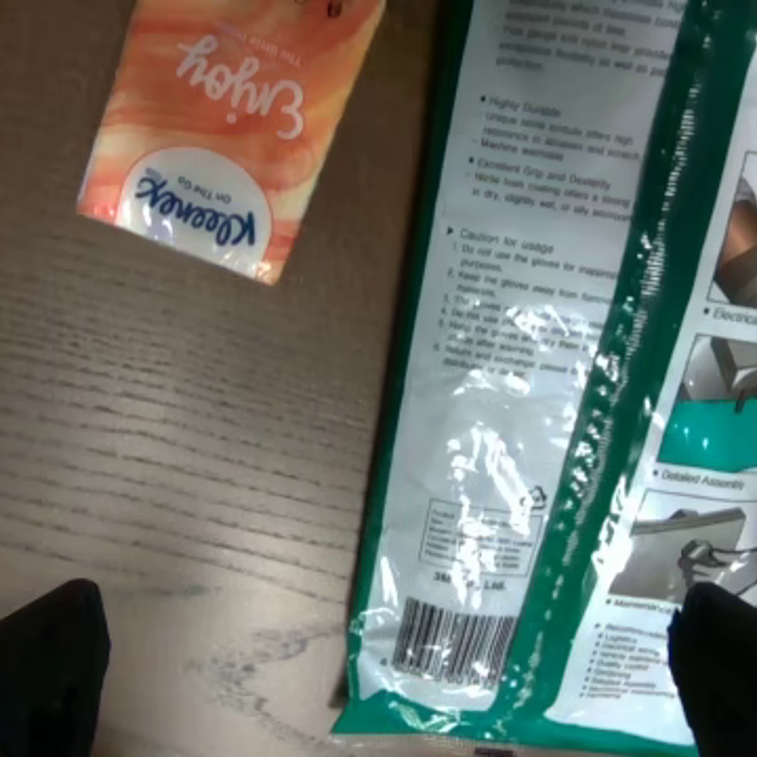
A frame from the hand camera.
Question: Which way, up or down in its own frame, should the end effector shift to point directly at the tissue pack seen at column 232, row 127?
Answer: up

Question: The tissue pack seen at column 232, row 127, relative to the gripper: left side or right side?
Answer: left

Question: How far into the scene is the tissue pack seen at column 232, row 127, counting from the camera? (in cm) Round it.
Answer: 16 centimeters

